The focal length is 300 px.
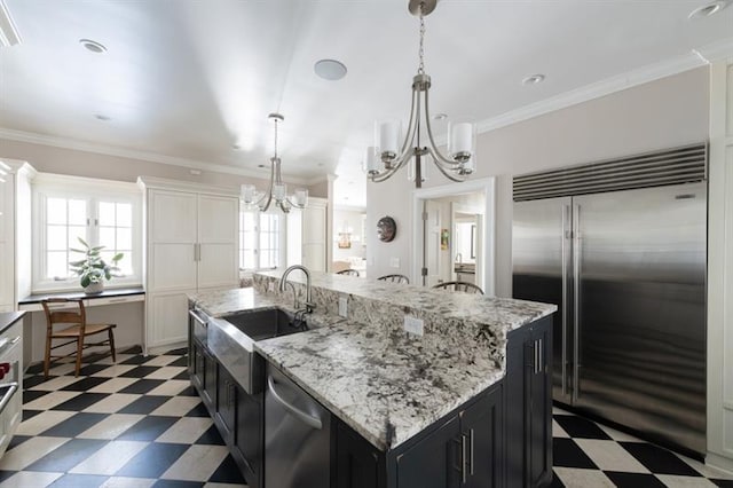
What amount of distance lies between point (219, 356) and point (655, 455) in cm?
303

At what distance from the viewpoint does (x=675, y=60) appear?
2062mm

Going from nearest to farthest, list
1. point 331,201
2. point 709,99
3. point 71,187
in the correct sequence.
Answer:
point 709,99 < point 71,187 < point 331,201

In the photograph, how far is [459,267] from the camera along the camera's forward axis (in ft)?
23.0

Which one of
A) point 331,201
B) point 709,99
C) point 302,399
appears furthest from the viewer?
point 331,201

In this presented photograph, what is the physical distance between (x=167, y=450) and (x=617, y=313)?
3.45m

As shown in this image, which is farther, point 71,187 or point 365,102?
point 71,187

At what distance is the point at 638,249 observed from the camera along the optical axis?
2.19 m

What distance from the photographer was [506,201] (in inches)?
118

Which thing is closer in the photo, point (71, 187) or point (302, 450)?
point (302, 450)

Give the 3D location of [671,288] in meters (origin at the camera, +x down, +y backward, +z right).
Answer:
(0.30, -2.06, 2.10)

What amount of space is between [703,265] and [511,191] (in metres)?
1.43

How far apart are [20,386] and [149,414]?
2.84 feet

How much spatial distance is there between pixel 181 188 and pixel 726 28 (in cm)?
525

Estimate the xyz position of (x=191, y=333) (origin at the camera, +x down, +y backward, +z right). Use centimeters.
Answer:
(84, -278, -162)

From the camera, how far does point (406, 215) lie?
398 cm

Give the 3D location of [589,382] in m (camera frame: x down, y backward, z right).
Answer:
(1.13, -2.44, 1.82)

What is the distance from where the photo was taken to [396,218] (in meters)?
4.08

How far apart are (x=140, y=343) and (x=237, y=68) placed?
4.08m

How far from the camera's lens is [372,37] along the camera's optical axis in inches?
73.3

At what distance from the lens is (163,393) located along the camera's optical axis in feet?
9.50

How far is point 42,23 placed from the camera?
1.76 metres
